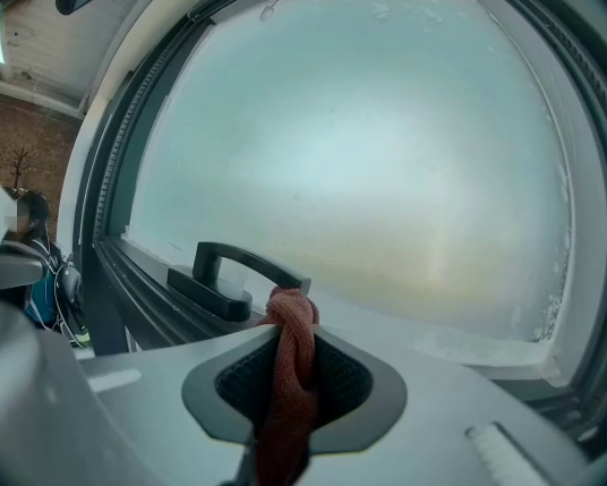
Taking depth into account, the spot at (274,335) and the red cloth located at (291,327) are 1.0 cm apart.
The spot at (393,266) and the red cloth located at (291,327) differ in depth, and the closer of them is the red cloth located at (291,327).
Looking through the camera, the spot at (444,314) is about 11.0 cm away.
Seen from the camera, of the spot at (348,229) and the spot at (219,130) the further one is the spot at (219,130).
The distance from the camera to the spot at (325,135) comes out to 14.9 cm.
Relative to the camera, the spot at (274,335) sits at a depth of 8.7 cm.
